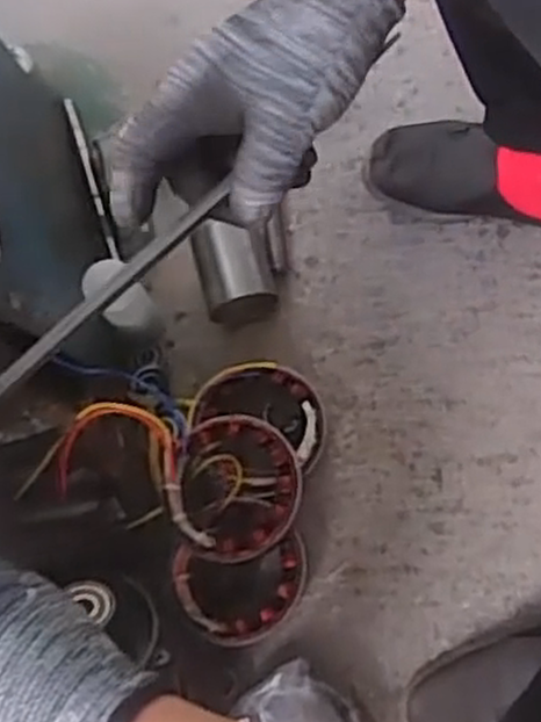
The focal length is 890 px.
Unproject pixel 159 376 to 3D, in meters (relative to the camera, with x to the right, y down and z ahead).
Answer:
(-0.104, 0.012, 0.896)

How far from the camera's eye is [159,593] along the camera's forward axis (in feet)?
2.705

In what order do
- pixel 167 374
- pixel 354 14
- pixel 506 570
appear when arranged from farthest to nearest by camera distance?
1. pixel 167 374
2. pixel 506 570
3. pixel 354 14

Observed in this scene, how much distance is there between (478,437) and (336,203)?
0.921 feet

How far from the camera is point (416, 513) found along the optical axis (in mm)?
836

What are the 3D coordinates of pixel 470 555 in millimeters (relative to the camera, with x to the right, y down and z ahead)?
(183, 174, 820)

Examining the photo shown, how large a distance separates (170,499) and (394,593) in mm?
219

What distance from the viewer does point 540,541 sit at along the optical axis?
811 mm

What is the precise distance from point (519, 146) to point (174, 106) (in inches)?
17.25

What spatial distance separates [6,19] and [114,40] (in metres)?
0.131

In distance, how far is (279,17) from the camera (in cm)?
39.6

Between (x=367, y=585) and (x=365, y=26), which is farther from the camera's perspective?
(x=367, y=585)

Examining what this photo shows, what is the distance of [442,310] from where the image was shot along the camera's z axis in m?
0.875

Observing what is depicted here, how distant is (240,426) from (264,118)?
430 mm

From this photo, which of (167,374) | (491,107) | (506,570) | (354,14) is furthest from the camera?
(167,374)

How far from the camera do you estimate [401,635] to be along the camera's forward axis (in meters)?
0.815

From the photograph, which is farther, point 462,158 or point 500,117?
point 462,158

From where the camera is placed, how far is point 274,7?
15.74 inches

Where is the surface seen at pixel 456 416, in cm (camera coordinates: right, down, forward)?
(17.8, 5.2, 84.8)

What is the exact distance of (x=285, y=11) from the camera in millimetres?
397

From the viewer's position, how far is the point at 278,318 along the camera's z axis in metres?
0.900

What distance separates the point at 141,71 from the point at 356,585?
594 millimetres

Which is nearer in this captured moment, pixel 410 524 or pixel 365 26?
pixel 365 26
